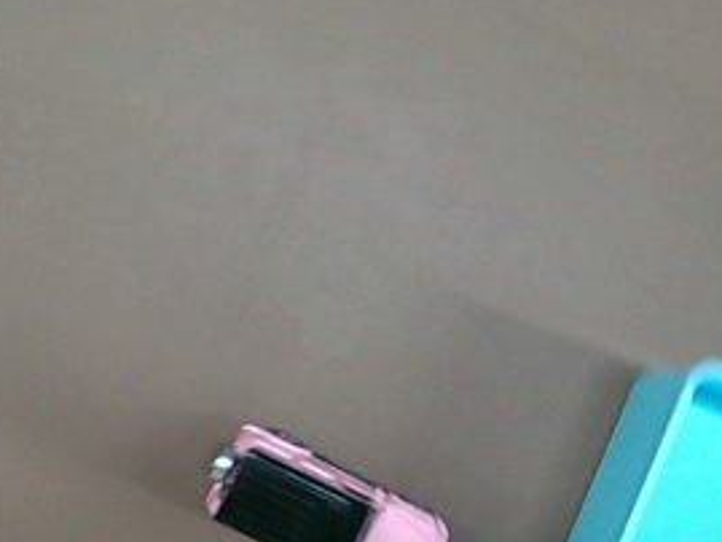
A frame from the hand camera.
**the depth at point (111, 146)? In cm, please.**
56.6 centimetres

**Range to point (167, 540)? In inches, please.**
22.2 inches

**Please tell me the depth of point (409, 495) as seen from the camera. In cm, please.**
57.0 centimetres

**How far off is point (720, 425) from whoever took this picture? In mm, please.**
578 millimetres

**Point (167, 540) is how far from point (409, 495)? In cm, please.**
13.6 centimetres

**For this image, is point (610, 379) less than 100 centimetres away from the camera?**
yes

